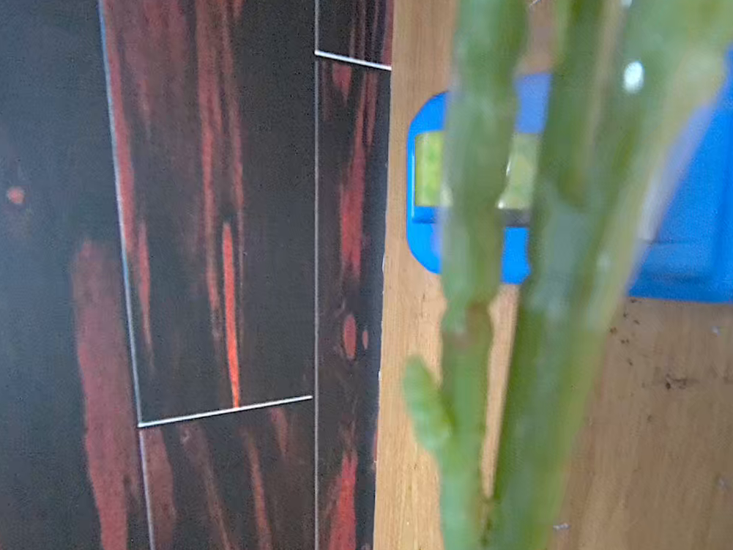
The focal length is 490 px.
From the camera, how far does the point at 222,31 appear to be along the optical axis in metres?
0.31

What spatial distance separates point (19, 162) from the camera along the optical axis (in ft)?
0.97

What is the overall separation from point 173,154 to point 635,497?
29.0 centimetres

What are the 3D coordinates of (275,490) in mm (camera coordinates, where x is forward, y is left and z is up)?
(374, 62, -149)

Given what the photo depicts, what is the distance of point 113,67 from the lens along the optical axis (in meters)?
0.30

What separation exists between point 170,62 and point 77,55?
0.134 feet

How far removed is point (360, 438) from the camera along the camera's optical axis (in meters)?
0.39

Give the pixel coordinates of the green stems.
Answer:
(551,329)

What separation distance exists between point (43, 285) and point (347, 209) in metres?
0.17

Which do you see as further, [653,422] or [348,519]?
[348,519]

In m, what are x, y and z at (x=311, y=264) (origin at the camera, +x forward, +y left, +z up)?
(0.352, 0.033, 0.006)

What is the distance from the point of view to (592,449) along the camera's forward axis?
14.7 cm

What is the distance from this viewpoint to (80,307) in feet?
1.03

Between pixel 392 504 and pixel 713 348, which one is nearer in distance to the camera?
pixel 713 348

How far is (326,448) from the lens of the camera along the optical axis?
38.0 cm

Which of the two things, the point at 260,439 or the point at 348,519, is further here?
the point at 348,519

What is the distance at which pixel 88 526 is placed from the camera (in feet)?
1.11

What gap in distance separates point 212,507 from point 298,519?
2.47 inches
